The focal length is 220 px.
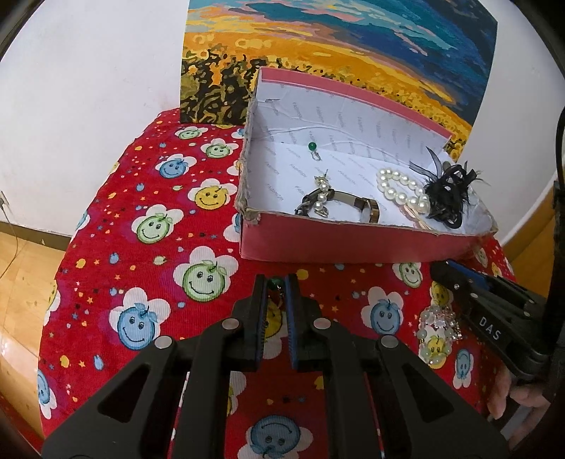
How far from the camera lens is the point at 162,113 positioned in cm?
27.8

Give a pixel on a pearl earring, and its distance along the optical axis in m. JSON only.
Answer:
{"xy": [321, 197], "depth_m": 0.181}

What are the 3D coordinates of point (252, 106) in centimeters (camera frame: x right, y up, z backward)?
(-2.3, 11.9, -19.1)

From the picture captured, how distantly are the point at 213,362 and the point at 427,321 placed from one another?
164 mm

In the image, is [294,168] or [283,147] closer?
[294,168]

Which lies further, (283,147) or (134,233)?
(283,147)

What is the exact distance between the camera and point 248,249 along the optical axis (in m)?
0.133

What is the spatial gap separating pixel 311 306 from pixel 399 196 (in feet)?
0.595

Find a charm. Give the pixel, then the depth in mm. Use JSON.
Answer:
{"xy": [438, 332], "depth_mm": 126}

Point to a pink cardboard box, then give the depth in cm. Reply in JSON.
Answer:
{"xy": [338, 243], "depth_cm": 12.9}

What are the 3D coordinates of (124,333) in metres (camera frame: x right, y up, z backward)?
(-0.091, -0.064, -0.096)

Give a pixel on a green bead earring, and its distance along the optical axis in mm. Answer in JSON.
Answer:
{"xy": [274, 284], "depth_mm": 133}

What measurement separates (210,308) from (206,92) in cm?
25.8

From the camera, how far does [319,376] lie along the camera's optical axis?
0.104m

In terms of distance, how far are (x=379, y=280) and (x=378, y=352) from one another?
0.100 metres

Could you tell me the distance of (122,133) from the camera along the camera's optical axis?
12.17 inches

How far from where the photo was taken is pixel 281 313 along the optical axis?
12.7 centimetres

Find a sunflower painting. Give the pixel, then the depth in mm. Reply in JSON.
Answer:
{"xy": [317, 59], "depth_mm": 213}

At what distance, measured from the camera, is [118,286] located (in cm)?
11.2

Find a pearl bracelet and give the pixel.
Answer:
[399,186]

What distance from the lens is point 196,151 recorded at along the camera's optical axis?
215mm

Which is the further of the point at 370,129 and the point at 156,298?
the point at 370,129

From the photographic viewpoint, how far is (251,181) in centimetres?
19.5
